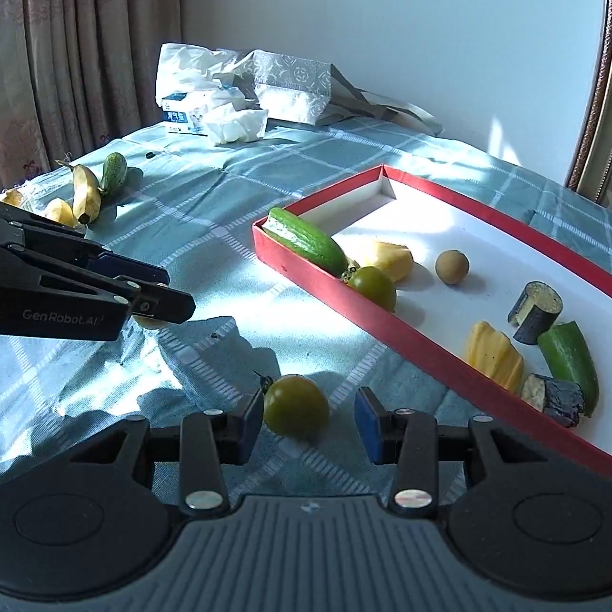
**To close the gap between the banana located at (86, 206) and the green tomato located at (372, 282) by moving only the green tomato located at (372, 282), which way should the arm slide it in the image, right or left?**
Left

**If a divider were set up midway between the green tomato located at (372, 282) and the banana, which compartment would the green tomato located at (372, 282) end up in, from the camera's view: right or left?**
Right

